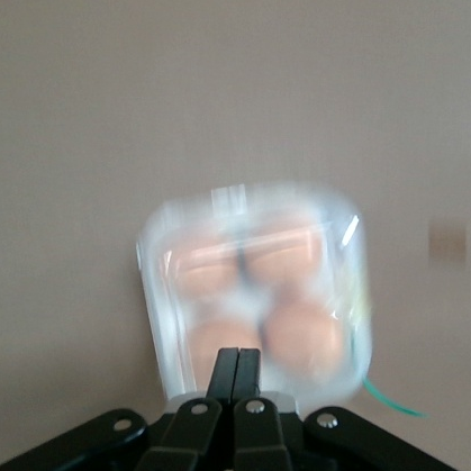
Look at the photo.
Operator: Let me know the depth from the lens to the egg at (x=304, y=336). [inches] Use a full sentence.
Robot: The egg at (x=304, y=336) lies at roughly 8.9 inches from the camera.
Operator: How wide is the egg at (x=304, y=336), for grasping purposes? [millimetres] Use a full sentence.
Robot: To grasp the egg at (x=304, y=336), the gripper must open about 43 millimetres.
